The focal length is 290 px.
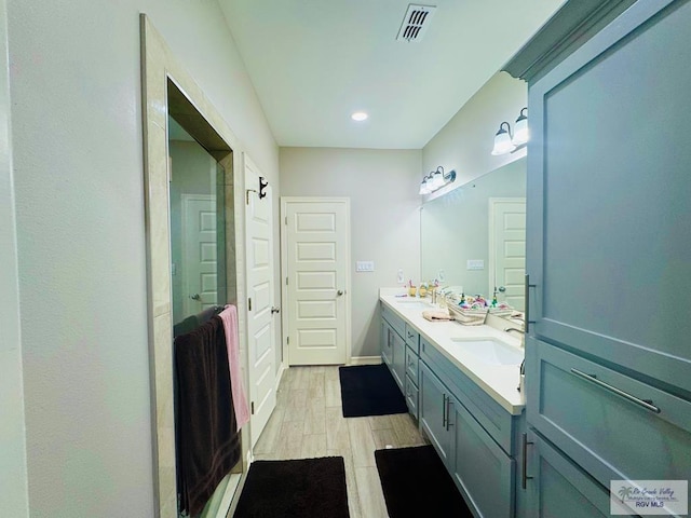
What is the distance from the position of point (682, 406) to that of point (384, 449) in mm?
1823

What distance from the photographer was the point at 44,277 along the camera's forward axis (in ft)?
1.72

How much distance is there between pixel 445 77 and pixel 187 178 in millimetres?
1867

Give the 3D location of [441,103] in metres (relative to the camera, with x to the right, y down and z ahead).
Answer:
(0.81, -1.32, 2.45)

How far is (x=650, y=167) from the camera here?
0.67 meters

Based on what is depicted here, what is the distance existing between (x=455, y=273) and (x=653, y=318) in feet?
7.03

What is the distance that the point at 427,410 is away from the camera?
202 cm

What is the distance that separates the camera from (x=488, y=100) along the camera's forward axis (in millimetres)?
2160

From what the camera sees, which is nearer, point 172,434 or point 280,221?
point 172,434

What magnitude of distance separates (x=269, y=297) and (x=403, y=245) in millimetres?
1824

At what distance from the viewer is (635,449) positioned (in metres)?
0.71

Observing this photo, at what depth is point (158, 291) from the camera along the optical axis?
2.87ft

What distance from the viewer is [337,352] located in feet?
11.6

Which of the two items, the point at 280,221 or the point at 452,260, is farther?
the point at 280,221

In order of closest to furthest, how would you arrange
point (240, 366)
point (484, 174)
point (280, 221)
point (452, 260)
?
1. point (240, 366)
2. point (484, 174)
3. point (452, 260)
4. point (280, 221)

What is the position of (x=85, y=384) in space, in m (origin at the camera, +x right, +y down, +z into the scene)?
(-0.54, 0.26, 0.61)

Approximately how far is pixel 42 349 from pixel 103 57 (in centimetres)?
64

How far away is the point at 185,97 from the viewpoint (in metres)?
1.10

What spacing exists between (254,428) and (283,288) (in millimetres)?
1664

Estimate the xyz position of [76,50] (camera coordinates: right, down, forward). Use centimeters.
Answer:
(-55, -43, 60)

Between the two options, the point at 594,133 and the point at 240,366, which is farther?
the point at 240,366

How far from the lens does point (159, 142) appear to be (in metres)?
0.89

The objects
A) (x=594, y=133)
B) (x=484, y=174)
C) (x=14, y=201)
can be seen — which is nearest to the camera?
(x=14, y=201)
